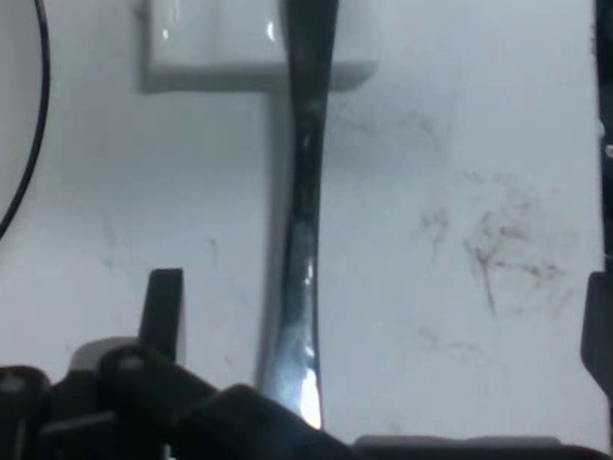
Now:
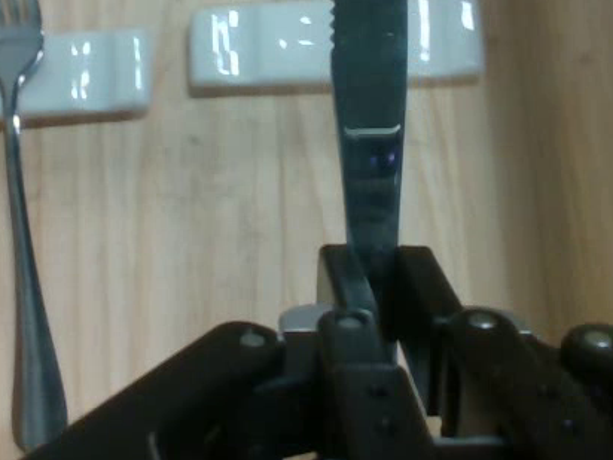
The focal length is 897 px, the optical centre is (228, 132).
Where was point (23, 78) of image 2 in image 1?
out of view
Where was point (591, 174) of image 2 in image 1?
out of view
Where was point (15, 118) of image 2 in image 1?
out of view
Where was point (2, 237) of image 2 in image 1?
out of view
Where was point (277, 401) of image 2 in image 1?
moved
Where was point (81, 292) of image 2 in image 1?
out of view
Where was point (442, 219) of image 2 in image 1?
out of view
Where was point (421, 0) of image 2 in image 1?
out of view
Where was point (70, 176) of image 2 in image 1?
out of view
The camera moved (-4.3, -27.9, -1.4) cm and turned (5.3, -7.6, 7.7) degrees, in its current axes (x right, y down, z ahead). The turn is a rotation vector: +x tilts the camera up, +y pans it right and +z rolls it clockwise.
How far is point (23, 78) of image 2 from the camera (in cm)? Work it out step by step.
Match in image 1: out of view, so can't triangulate
Depth by eye ≈ 34.5 cm
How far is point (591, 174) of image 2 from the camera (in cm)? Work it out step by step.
Match in image 1: out of view, so can't triangulate
Depth by eye ≈ 29.4 cm
